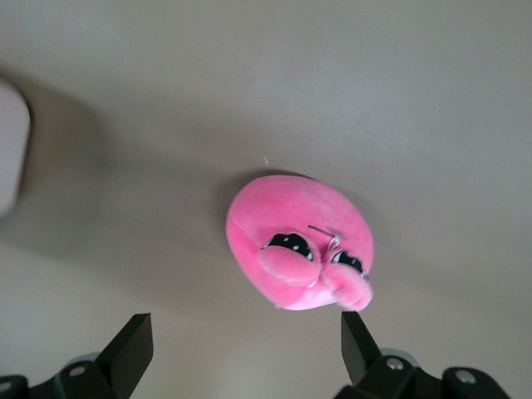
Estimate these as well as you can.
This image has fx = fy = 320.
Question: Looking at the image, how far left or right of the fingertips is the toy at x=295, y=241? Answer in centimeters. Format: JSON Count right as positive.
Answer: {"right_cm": 3.8}

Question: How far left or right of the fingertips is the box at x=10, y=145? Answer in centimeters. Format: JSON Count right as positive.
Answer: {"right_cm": -31.9}

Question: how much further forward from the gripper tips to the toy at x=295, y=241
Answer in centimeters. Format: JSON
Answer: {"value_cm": 14.5}

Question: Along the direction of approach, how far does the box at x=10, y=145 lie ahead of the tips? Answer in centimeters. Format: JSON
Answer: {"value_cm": 26.3}

